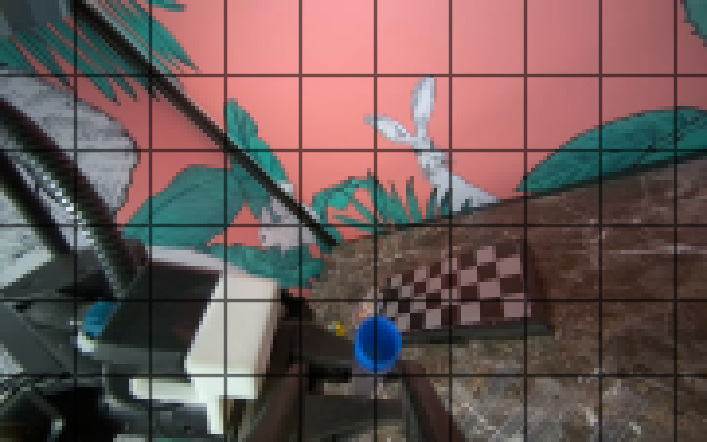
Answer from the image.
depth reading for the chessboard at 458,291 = 42.3cm.
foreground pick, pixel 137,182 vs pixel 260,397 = Pixel 260,397.
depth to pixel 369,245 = 77.5cm.
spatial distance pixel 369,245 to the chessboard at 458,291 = 37.6cm.
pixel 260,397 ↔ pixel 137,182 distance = 75.9cm.
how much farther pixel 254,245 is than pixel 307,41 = 32.7cm.
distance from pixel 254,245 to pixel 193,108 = 43.7cm.
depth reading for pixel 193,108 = 76.2cm.
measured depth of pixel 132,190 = 64.2cm.
